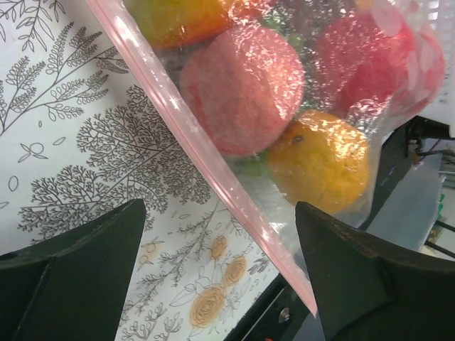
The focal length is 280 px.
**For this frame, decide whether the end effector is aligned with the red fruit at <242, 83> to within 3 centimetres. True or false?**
false

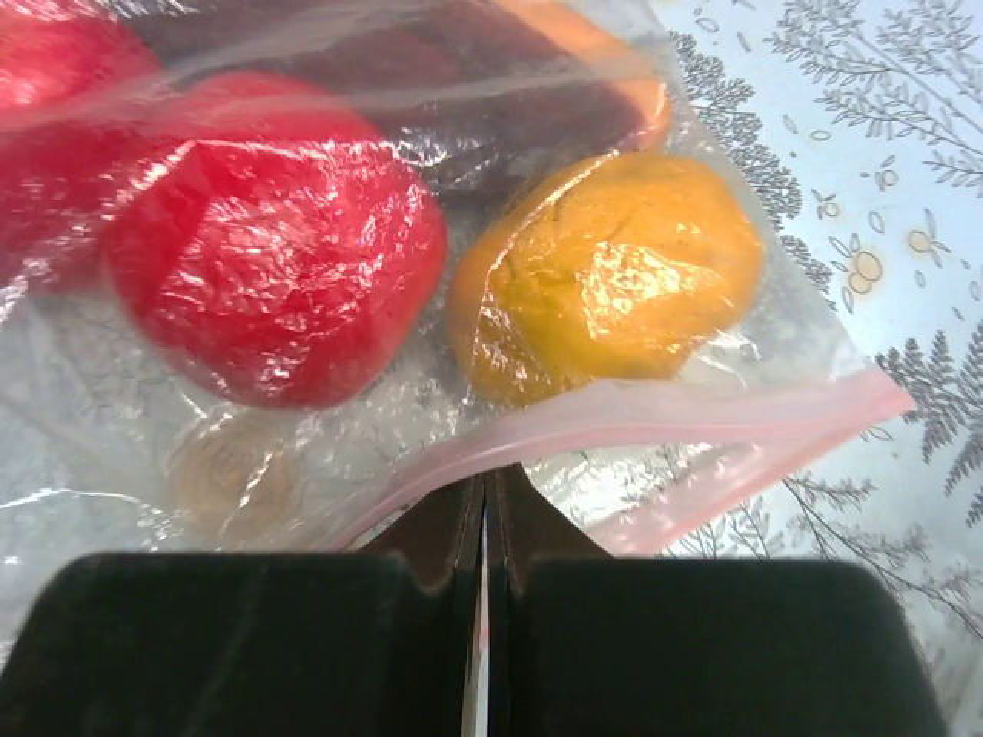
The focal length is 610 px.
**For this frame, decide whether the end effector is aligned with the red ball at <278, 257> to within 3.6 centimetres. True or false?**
false

